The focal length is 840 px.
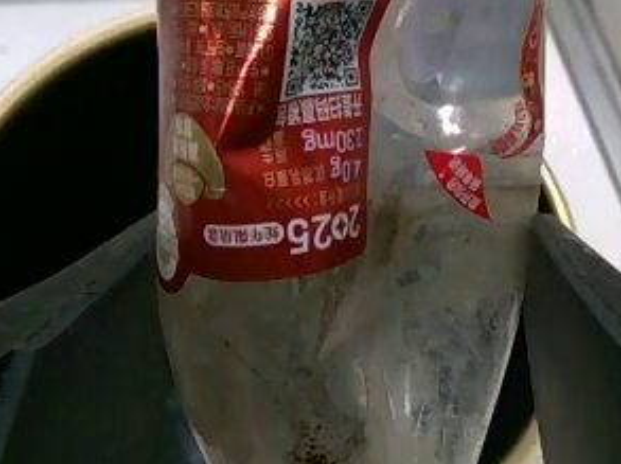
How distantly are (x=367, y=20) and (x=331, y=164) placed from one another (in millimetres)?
21

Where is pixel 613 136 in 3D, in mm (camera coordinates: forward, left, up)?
(666, -251, 78)

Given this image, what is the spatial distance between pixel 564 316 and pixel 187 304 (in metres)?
0.054

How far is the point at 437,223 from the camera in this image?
0.418 feet

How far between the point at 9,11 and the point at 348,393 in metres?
0.615

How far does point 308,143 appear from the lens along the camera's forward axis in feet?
0.381

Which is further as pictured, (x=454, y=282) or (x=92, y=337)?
(x=454, y=282)

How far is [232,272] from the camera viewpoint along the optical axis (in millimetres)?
120

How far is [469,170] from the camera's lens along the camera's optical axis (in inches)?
5.01

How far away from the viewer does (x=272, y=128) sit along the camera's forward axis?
114mm

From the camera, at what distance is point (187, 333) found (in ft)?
0.418

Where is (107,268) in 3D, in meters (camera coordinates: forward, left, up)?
(0.119, 0.028, -0.005)

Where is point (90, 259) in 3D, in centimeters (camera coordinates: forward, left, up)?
(12.2, 3.1, -0.4)

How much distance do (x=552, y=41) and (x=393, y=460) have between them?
64.2 centimetres

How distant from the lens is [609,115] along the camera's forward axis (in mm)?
676

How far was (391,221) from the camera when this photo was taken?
0.412ft

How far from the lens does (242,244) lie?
4.68 inches

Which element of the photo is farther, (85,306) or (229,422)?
(229,422)

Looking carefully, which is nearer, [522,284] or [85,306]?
[85,306]

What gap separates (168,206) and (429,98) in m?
0.042

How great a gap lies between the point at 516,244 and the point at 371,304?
0.086 feet
